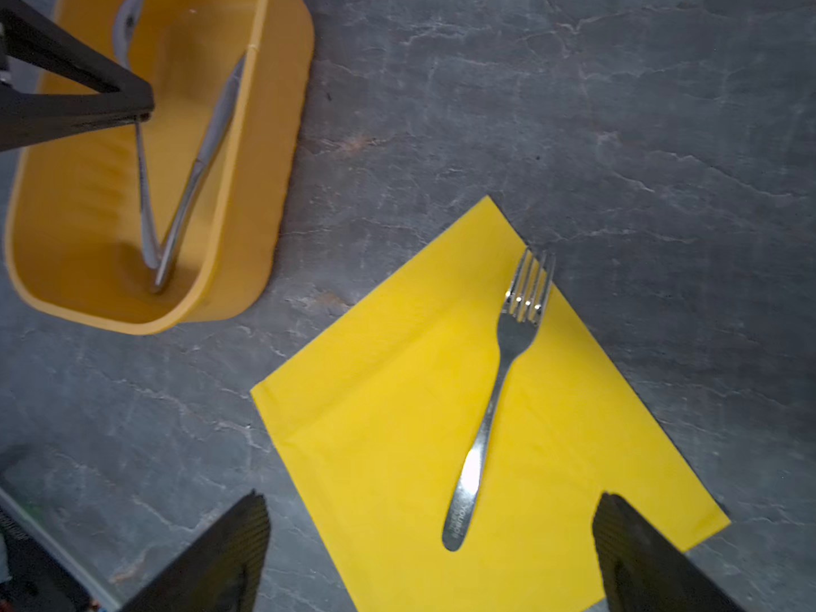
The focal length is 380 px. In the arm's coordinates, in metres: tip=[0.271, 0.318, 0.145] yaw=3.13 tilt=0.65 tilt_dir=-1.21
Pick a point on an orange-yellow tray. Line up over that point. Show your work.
Orange-yellow tray: pixel (257, 206)
Where the gripper would land: (484, 422)
Error right in the picture ≈ -0.128 m
Error up in the picture ≈ 0.119 m
Picture right, in the arm's axes = (cos(yaw), sin(yaw)) = (cos(3.13), sin(3.13)) = (-1.000, 0.012)
Picture up, in the arm's axes = (-sin(yaw), cos(yaw)) = (-0.012, -1.000)
Move = error right · picture right + error up · picture up = -0.128 · (-1.000, 0.012) + 0.119 · (-0.012, -1.000) = (0.127, -0.121) m
Target = tip + move = (0.271, 0.318) + (0.127, -0.121) = (0.398, 0.197) m
Distance to move = √(0.127² + (-0.121)²) = 0.175 m
Lined up before the move (within 0.02 m)? 0.175 ≥ 0.02, so no
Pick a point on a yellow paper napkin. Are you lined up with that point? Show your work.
Yellow paper napkin: pixel (386, 430)
Where the gripper would land: (484, 422)
Error right in the picture ≈ -0.060 m
Error up in the picture ≈ -0.008 m
Picture right, in the arm's axes = (cos(yaw), sin(yaw)) = (cos(3.13), sin(3.13)) = (-1.000, 0.012)
Picture up, in the arm's axes = (-sin(yaw), cos(yaw)) = (-0.012, -1.000)
Move = error right · picture right + error up · picture up = -0.060 · (-1.000, 0.012) + (-0.008) · (-0.012, -1.000) = (0.060, 0.007) m
Target = tip + move = (0.271, 0.318) + (0.060, 0.007) = (0.331, 0.325) m
Distance to move = √(0.060² + 0.007²) = 0.060 m
Lined up (within 0.02 m)? 0.060 ≥ 0.02, so no
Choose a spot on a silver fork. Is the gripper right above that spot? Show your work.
Silver fork: pixel (498, 383)
Where the gripper would land: (484, 422)
Error right in the picture ≈ 0.009 m
Error up in the picture ≈ 0.020 m
Picture right, in the arm's axes = (cos(yaw), sin(yaw)) = (cos(3.13), sin(3.13)) = (-1.000, 0.012)
Picture up, in the arm's axes = (-sin(yaw), cos(yaw)) = (-0.012, -1.000)
Move = error right · picture right + error up · picture up = 0.009 · (-1.000, 0.012) + 0.020 · (-0.012, -1.000) = (-0.009, -0.020) m
Target = tip + move = (0.271, 0.318) + (-0.009, -0.020) = (0.262, 0.298) m
Distance to move = √((-0.009)² + (-0.020)²) = 0.022 m
Lined up (within 0.02 m)? 0.022 ≥ 0.02, so no
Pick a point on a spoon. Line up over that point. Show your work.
Spoon: pixel (142, 165)
Where the gripper would land: (484, 422)
Error right in the picture ≈ -0.260 m
Error up in the picture ≈ 0.172 m
Picture right, in the arm's axes = (cos(yaw), sin(yaw)) = (cos(3.13), sin(3.13)) = (-1.000, 0.012)
Picture up, in the arm's axes = (-sin(yaw), cos(yaw)) = (-0.012, -1.000)
Move = error right · picture right + error up · picture up = -0.260 · (-1.000, 0.012) + 0.172 · (-0.012, -1.000) = (0.258, -0.175) m
Target = tip + move = (0.271, 0.318) + (0.258, -0.175) = (0.529, 0.143) m
Distance to move = √(0.258² + (-0.175)²) = 0.312 m
Lined up before the move (within 0.02 m)? 0.312 ≥ 0.02, so no
